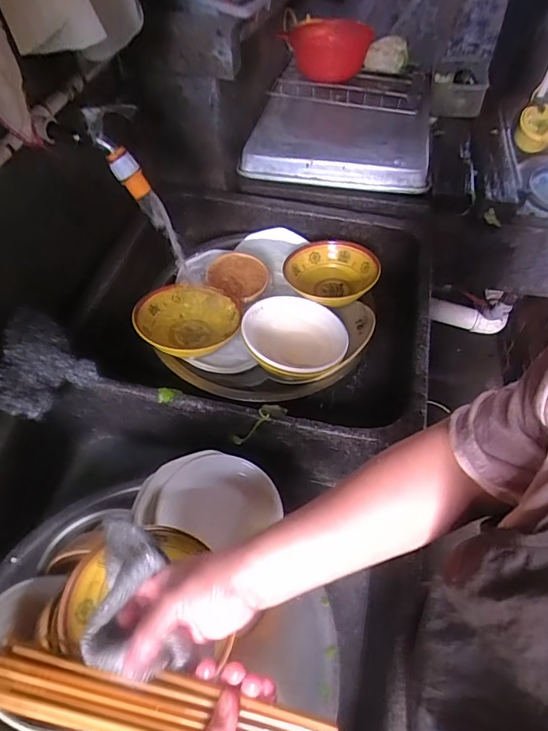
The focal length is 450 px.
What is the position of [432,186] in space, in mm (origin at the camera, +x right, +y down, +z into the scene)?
(309, -346, 883)

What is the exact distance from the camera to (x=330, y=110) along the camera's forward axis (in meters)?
1.048

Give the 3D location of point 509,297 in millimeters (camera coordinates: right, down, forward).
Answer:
(601, -171, 1142)

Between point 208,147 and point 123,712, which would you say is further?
point 208,147

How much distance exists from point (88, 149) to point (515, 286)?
0.900m

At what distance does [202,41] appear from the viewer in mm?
743

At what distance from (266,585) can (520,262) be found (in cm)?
91.5

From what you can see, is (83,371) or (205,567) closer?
(205,567)

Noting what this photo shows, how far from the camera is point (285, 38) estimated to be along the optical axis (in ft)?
3.615

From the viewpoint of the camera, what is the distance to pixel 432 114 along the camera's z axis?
1056 mm

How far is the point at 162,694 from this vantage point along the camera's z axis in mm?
328

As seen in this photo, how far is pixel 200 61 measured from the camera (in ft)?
2.534

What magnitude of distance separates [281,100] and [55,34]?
672 millimetres

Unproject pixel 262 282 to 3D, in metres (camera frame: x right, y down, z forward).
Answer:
(-0.021, -0.155, 0.850)

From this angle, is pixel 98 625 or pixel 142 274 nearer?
pixel 98 625

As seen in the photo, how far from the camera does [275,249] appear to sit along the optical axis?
93.0 centimetres

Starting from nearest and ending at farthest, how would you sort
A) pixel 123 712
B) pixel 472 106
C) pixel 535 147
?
1. pixel 123 712
2. pixel 472 106
3. pixel 535 147

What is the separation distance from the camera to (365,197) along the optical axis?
934 millimetres

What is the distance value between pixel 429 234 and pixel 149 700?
881 millimetres

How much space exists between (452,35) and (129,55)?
753 millimetres

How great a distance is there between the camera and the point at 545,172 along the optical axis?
1.111 meters

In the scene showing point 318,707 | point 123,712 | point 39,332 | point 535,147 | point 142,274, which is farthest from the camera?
point 535,147

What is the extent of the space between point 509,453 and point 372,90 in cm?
106.6
